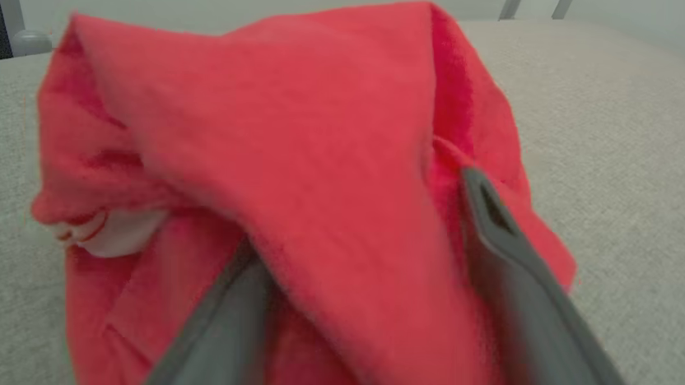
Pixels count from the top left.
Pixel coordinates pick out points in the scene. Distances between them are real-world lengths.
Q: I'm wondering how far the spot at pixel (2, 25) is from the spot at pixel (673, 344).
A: 65.2 cm
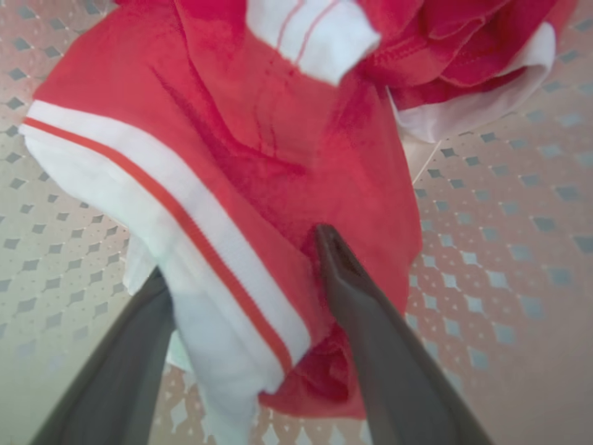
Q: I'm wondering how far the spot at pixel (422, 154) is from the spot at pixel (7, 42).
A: 20.3 cm
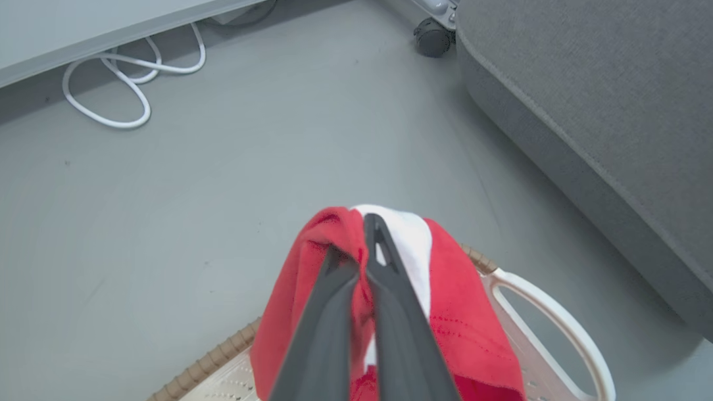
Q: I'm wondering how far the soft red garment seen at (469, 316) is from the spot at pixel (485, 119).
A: 46.9 cm
